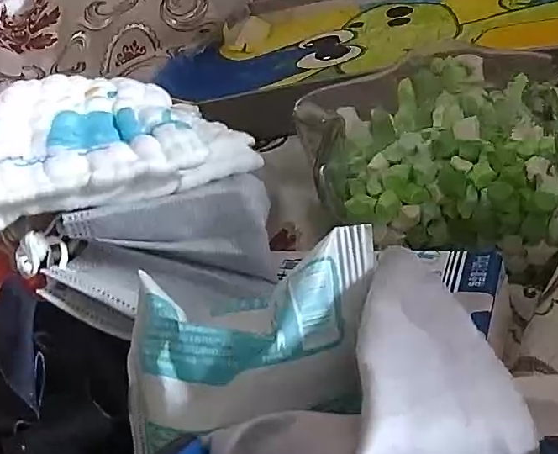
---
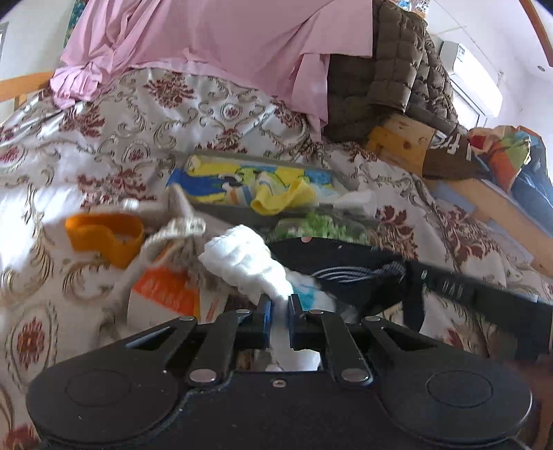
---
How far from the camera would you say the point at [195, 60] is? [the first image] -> around 51.4cm
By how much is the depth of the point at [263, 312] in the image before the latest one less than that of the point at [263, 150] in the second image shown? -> 45.6cm
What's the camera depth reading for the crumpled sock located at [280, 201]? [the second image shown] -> around 36.5cm
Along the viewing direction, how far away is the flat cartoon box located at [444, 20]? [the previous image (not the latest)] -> around 50.8cm
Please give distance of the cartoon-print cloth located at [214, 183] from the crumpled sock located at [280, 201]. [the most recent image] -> around 18.5cm
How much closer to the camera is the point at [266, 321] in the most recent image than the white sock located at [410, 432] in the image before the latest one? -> 2.6cm
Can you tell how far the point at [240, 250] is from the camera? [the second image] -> around 15.4cm
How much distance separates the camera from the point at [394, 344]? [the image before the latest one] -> around 14.6cm
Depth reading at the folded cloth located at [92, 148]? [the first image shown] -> around 24.5cm
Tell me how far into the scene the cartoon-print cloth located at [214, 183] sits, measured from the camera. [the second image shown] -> around 48.7cm
